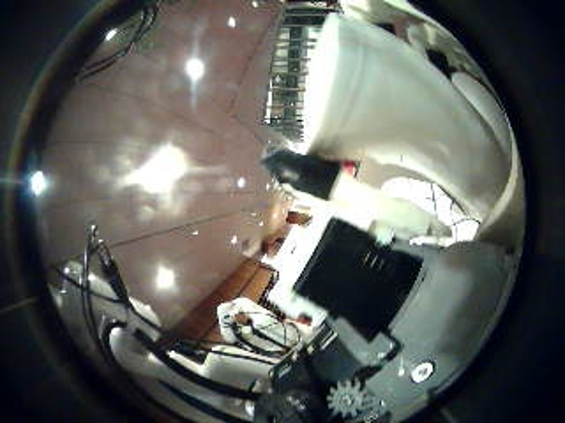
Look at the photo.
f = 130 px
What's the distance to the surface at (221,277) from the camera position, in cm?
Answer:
The surface at (221,277) sits about 353.5 centimeters away.
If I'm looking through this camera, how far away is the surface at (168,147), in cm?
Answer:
I'd say 152.5 centimeters.
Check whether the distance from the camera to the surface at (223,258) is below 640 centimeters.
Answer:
yes
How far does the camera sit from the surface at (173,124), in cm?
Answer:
I'd say 145.0 centimeters.
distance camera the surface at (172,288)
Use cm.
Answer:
It's about 195.4 centimeters away.
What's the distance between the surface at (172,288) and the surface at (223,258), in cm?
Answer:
It's about 167.2 centimeters.
